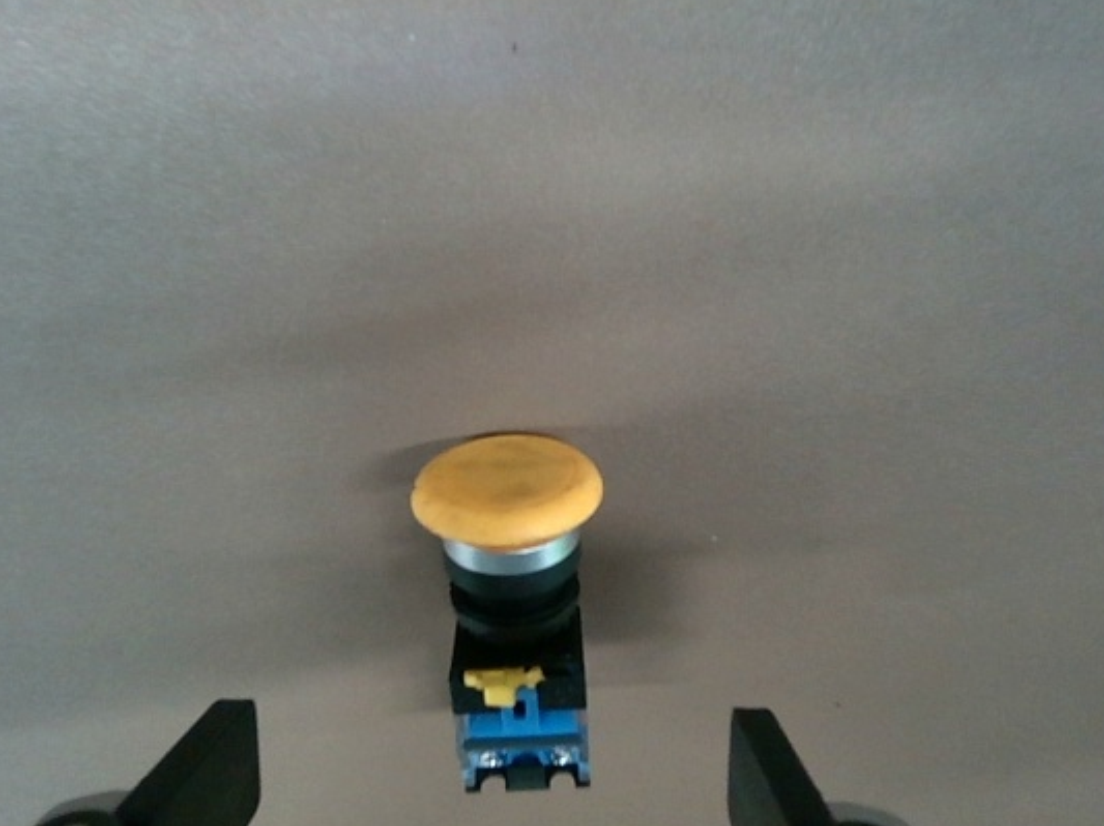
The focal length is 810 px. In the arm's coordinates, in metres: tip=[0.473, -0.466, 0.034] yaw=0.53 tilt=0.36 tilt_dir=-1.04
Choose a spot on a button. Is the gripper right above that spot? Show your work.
Button: at (508, 584)
Going straight down, the gripper lands at: (496, 715)
Gap right in the picture ≈ 0.004 m
Gap up in the picture ≈ 0.033 m
Picture right, in the arm's axes = (cos(yaw), sin(yaw)) = (cos(0.53), sin(0.53)) = (0.863, 0.506)
Picture up, in the arm's axes = (-sin(yaw), cos(yaw)) = (-0.506, 0.863)
Move = gap right * picture right + gap up * picture up = 0.004 * (0.863, 0.506) + 0.033 * (-0.506, 0.863) = (-0.013, 0.031) m
Target = tip + move = (0.473, -0.466) + (-0.013, 0.031) = (0.460, -0.435) m
Length of the move = sqrt((-0.013)^2 + 0.031^2) = 0.034 m
Lined up (within 0.02 m)? 0.034 >= 0.02, so no
